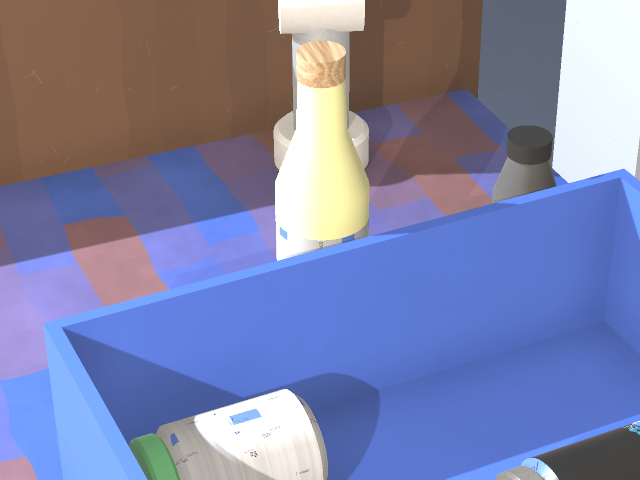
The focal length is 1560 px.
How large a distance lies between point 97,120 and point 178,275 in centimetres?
18.3

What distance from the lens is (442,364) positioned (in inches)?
41.02

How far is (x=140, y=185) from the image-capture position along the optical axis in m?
1.255

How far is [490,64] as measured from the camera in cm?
330.4

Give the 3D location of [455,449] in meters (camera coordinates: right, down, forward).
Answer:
(0.085, 0.132, 0.977)

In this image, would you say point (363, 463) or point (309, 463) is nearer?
point (309, 463)

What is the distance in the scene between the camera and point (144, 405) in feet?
3.107

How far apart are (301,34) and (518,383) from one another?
0.337 meters

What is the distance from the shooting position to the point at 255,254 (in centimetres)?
116.9

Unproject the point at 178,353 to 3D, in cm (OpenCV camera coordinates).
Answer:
(-8.5, 6.8, 93.8)

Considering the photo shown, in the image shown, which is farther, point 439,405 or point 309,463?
point 439,405

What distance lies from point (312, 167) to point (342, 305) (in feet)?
0.295

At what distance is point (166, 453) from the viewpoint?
0.879 meters

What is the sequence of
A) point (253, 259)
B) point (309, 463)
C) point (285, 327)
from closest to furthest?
point (309, 463) < point (285, 327) < point (253, 259)

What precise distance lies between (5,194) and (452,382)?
0.420 metres

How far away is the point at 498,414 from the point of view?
100.6 centimetres

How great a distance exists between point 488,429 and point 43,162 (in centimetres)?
46.3

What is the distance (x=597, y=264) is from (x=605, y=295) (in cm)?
3.0

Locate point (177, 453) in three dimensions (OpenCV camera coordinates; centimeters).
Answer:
(-8.0, 12.1, 87.9)

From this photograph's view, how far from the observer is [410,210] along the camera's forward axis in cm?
122.0

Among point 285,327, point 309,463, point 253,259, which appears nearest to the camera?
point 309,463

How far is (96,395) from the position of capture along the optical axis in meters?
0.839
